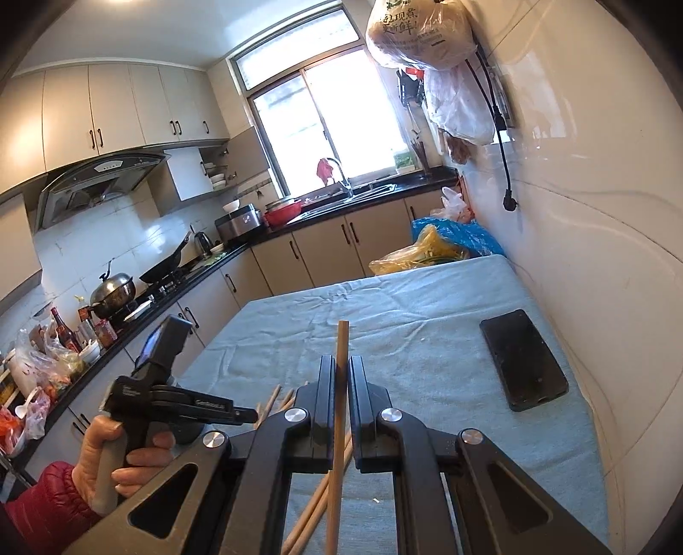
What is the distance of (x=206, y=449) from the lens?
0.06 m

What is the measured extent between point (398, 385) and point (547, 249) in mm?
424

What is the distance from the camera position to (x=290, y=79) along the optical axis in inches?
65.30

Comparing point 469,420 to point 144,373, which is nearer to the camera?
point 144,373

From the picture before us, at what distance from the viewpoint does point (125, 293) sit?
1004 mm

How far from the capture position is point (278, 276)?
6.049 feet

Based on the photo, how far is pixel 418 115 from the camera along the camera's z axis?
4.791ft

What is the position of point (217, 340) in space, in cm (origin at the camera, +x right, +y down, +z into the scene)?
(-30.1, 11.7, 60.9)

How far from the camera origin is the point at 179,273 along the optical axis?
1.43 m

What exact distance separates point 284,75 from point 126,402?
2.47 metres

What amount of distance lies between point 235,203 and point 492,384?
1.87 metres

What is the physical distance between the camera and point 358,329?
18.07 inches

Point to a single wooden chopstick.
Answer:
(340,410)

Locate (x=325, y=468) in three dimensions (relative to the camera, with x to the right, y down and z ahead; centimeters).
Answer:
(-0.4, 5.4, 6.9)

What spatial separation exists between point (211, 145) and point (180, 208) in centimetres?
62.4

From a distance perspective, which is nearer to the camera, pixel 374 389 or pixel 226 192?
pixel 374 389

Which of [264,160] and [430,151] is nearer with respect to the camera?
[430,151]

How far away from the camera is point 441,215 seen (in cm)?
116.7

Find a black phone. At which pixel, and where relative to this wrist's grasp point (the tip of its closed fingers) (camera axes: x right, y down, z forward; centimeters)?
(523, 358), offset (22.7, 4.2, 12.5)
